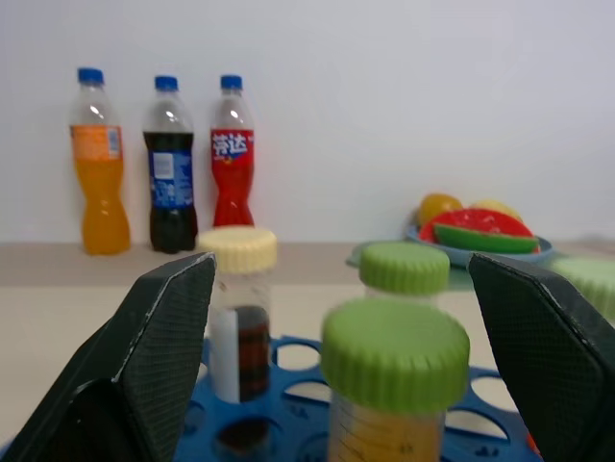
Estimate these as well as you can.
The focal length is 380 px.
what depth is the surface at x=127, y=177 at About 560 millimeters from the camera.
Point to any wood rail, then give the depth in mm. This photo doesn't show any wood rail.
